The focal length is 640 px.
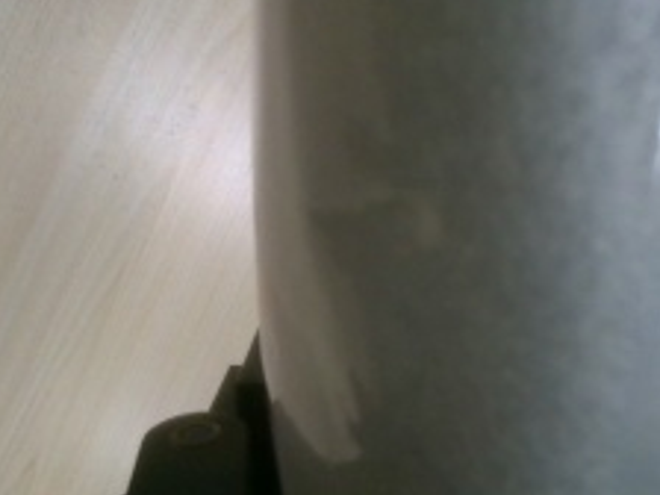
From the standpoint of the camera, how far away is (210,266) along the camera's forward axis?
381mm

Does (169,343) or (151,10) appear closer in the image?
(151,10)

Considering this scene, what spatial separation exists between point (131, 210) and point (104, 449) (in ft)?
0.504

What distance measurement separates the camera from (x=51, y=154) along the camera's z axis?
9.17 inches

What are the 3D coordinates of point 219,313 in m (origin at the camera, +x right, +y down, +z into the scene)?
(-0.069, 0.043, 0.411)

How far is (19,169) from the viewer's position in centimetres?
22.3

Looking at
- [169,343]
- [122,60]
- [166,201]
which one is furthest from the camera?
[169,343]

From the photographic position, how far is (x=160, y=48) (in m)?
0.262

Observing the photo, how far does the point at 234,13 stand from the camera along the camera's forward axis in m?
0.297

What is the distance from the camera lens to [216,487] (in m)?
0.064

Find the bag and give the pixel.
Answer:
(576, 287)

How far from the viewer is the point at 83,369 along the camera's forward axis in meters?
0.310

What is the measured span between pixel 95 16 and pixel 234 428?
0.628ft

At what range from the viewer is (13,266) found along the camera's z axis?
0.239 meters

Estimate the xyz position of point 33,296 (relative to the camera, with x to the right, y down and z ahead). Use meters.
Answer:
(-0.114, 0.019, 0.255)

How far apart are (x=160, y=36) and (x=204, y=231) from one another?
0.123m

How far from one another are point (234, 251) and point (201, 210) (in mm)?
58

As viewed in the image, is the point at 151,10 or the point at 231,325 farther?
the point at 231,325
